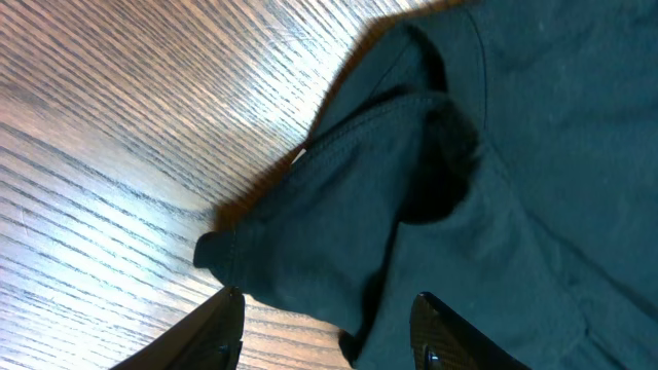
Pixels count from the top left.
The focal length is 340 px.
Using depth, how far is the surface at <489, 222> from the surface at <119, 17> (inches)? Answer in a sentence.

A straight line from the surface at <489, 222> to the surface at <119, 17> would be 7.4 inches long.

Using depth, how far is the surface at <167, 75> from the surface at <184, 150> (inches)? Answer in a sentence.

A straight line from the surface at <167, 75> to the surface at <184, 150> would be 1.3 inches long.

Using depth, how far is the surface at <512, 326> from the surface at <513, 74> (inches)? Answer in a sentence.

A straight line from the surface at <512, 326> to the surface at <513, 74> would be 6.2 inches long.

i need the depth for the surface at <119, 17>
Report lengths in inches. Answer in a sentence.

Relative to the camera, the surface at <119, 17> sits at a depth of 5.0 inches.

